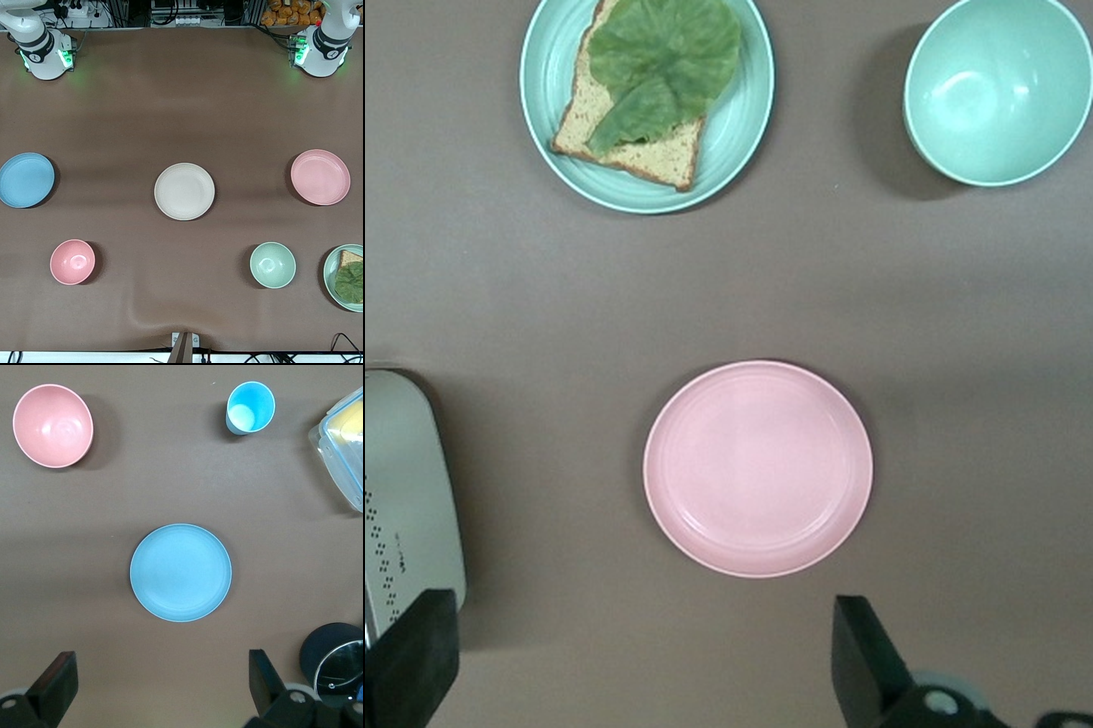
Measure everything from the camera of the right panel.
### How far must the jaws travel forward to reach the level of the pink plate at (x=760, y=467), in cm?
40.9 centimetres

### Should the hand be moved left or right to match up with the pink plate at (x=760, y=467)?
Right

